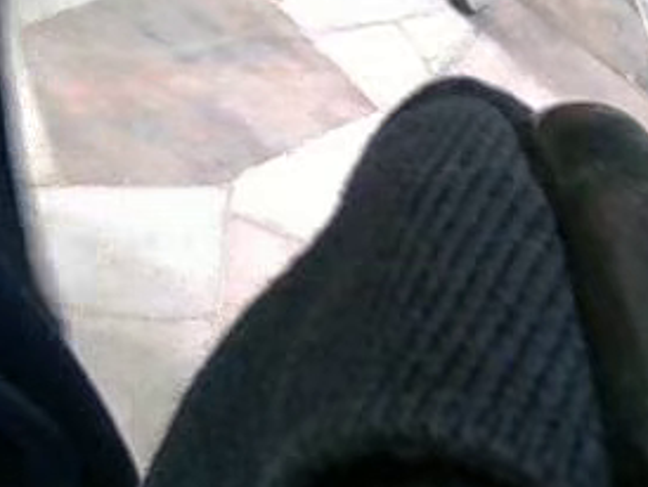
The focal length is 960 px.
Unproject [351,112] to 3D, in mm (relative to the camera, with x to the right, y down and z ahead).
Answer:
(26, -120, 875)

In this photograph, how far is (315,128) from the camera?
2.849 feet

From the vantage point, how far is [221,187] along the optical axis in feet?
2.768

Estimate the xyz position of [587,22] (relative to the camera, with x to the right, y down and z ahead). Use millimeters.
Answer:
(257, -215, 917)

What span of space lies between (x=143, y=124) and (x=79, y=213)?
0.102 m

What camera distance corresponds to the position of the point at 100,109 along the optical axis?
0.885 metres

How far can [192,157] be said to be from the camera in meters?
0.859

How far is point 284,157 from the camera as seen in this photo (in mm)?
856

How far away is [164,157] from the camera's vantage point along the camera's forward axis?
860 mm

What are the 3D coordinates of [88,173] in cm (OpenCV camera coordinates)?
(-20.5, -6.2, 85.6)

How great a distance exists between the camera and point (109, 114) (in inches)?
34.71

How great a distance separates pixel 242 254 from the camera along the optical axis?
81.5 cm

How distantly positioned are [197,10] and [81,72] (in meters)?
0.126

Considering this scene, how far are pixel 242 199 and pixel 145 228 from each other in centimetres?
8.5

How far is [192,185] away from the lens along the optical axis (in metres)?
0.846
